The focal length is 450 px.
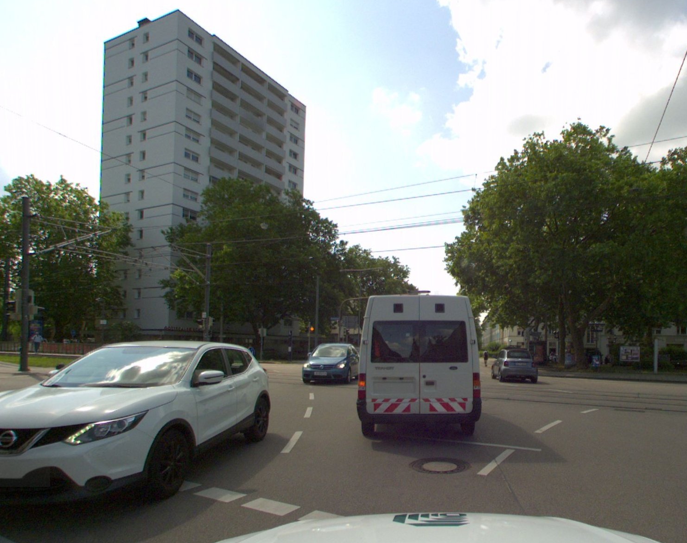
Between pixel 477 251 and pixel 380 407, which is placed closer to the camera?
pixel 380 407

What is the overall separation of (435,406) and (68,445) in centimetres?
442

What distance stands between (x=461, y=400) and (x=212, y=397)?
3.48 metres

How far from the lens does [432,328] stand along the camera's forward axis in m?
9.22

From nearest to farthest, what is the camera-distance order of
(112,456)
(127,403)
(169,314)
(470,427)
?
(112,456), (127,403), (470,427), (169,314)

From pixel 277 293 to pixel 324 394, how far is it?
135ft

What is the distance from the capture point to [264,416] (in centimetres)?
735

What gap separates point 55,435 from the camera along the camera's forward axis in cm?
447

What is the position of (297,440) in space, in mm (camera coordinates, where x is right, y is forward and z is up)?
(-715, 7033, -2629)

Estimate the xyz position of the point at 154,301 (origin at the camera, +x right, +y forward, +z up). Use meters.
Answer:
(-24.81, 66.36, -4.40)

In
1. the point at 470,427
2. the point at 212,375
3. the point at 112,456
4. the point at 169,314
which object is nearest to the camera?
the point at 112,456

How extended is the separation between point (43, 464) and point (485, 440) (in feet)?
17.5

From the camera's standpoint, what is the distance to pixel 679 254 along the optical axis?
2645cm

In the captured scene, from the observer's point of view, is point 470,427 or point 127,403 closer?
point 127,403

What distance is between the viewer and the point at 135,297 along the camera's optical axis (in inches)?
2731

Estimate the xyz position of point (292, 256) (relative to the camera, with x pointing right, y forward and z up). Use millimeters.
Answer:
(-5279, 52343, 1439)

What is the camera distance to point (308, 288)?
168ft

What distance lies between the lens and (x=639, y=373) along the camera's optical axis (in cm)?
2681

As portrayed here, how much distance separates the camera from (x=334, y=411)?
996 centimetres

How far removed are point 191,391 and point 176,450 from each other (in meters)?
0.65

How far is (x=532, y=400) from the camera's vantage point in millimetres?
11249

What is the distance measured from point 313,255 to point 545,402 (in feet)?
140

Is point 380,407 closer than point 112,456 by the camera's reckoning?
No
